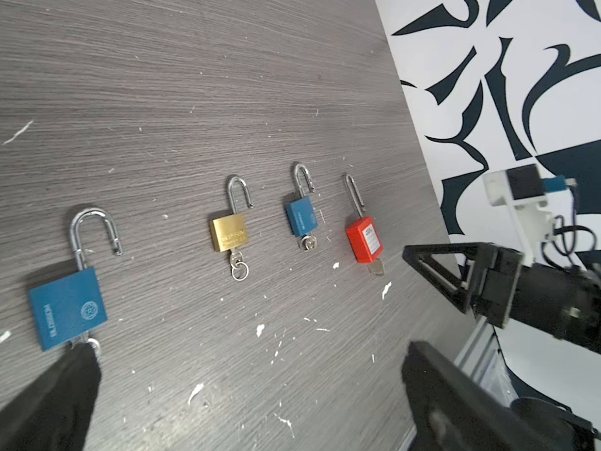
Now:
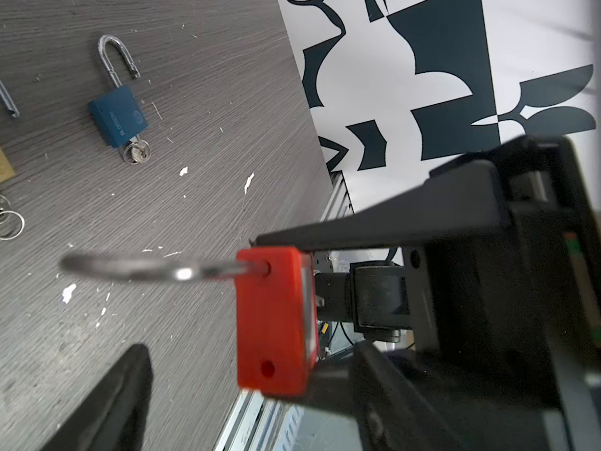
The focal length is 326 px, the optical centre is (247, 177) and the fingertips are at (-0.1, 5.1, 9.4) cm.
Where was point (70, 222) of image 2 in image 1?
[266, 281]
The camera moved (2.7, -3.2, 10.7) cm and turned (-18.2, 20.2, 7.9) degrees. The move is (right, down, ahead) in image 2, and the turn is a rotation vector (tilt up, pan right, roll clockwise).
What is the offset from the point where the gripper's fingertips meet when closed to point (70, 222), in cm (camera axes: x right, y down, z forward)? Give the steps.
Match in image 1: (266, 281)
Lens distortion: small
Corrected for the turn = (266, 281) rotated by (18.2, -20.2, -7.9) degrees = (157, 180)
Parallax in x = 157 - 70 = 87 px
Pixels from centre = 157 - 247 = -90 px
Depth = (focal length * move right - pixels from centre * move ahead) / parallax = (326 * 2.7 - (-90) * 10.7) / 87 = (880.2 - (-963)) / 87 = 1843.2 / 87 = 21.2 cm
Right of the camera ≈ -11.7 cm
Down from the camera ≈ 2.7 cm
From the fingertips = (right, down, depth) - fingertips = (-11.7, 2.7, 21.2) - (-0.1, 5.1, 9.4) = (-11.6, -2.4, 11.8) cm
Would closing now pinch that exact spot? no
